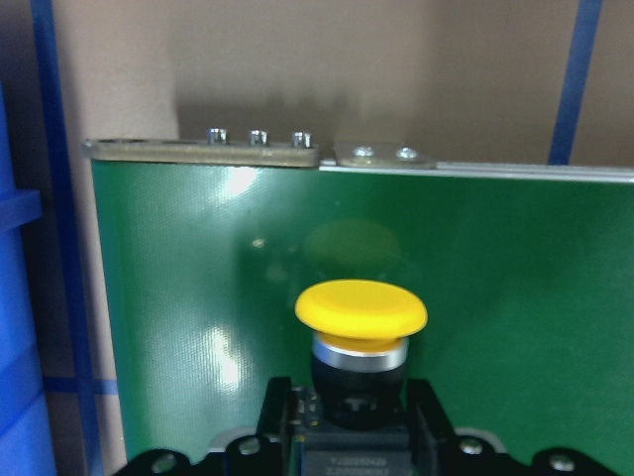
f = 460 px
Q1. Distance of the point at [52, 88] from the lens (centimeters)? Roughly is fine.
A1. Roughly 21 centimeters from the viewpoint.

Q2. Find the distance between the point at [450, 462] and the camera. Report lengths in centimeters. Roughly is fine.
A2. About 11 centimeters.

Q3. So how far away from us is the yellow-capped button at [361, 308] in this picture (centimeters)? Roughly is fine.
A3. Estimated at 14 centimeters.

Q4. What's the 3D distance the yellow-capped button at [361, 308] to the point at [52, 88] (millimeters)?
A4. That's roughly 181 millimeters.

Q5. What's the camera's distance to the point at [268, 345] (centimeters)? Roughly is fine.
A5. It's 18 centimeters away.

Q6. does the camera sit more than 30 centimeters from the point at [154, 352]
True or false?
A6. False

